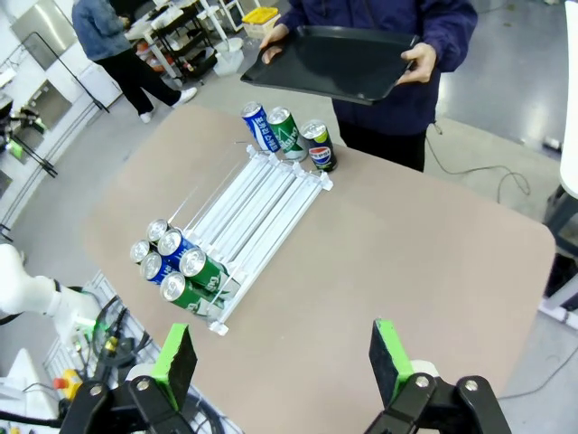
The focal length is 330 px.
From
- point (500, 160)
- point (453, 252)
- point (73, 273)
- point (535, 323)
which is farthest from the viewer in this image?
point (73, 273)

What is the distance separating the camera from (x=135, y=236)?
816 millimetres

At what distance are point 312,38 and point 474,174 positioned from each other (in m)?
1.311

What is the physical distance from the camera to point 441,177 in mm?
1615

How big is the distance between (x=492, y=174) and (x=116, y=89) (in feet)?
12.941

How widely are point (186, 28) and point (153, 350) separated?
3014mm

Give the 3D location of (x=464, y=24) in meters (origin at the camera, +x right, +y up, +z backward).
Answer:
(0.344, 0.390, -0.492)

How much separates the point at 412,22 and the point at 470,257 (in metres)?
0.479

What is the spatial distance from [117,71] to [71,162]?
1.798 m

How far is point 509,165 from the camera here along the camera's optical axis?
1502mm

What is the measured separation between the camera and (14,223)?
3269mm

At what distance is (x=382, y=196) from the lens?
2.048 ft

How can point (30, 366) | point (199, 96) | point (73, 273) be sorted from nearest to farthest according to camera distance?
point (30, 366) < point (73, 273) < point (199, 96)

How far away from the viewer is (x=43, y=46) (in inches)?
106.66

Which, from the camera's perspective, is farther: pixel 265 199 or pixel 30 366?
pixel 30 366

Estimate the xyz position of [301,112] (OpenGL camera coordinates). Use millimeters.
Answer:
(80, 764, -2166)

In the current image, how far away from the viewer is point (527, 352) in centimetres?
105.6

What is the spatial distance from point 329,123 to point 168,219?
4.916ft

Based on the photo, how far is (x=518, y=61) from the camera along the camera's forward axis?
1.828 m

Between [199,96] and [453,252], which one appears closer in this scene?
[453,252]

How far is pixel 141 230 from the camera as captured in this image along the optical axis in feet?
2.691

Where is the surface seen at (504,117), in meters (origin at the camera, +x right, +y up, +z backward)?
(1.340, 0.664, -1.654)
